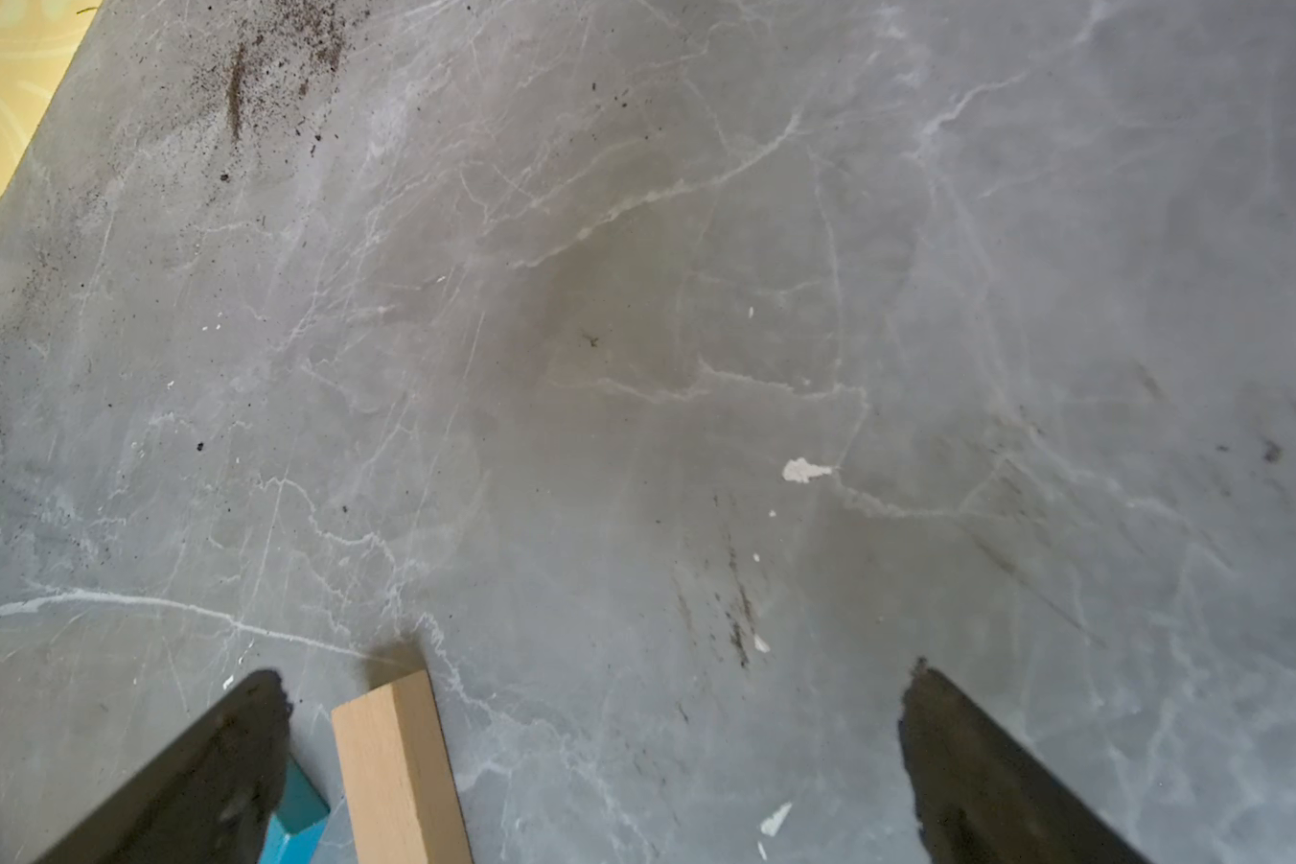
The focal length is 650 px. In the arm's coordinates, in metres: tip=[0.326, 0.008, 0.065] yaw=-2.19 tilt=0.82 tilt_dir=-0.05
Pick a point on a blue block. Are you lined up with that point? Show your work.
Blue block: pixel (294, 828)
Spot straight below the gripper: (721, 629)
Gap right in the image ≈ -0.128 m
Gap up in the image ≈ -0.063 m
Image right, in the arm's axes = (cos(yaw), sin(yaw)) = (cos(-2.19), sin(-2.19)) = (-0.580, -0.814)
Image up, in the arm's axes = (-sin(yaw), cos(yaw)) = (0.814, -0.580)
Move = gap right * image right + gap up * image up = -0.128 * (-0.580, -0.814) + (-0.063) * (0.814, -0.580) = (0.023, 0.141) m
Target = tip + move = (0.326, 0.008) + (0.023, 0.141) = (0.349, 0.149) m
Length of the move = sqrt(0.023^2 + 0.141^2) = 0.143 m
Lined up (within 0.02 m)? 0.143 >= 0.02, so no
